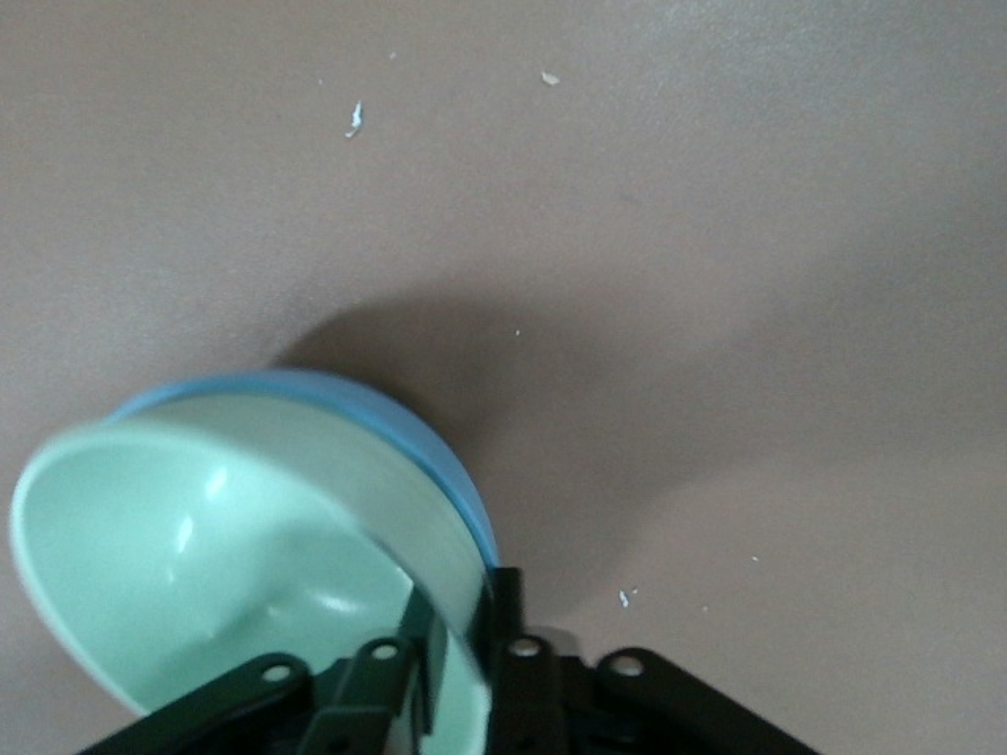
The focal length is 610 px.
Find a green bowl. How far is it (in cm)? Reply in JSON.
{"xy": [194, 535], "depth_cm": 20.0}
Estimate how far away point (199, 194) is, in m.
0.20
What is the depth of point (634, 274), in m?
0.19
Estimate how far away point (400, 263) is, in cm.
19.5
